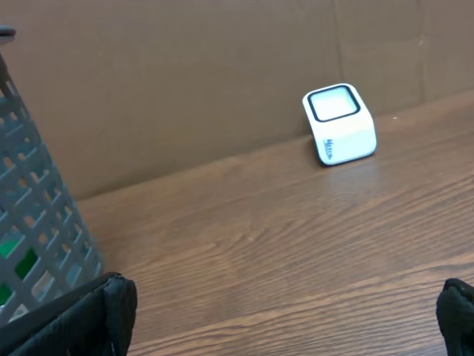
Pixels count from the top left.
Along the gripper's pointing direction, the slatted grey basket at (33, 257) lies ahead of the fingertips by 5.0in.
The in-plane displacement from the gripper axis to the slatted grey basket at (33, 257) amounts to 7.8in to the left and 3.8in down.
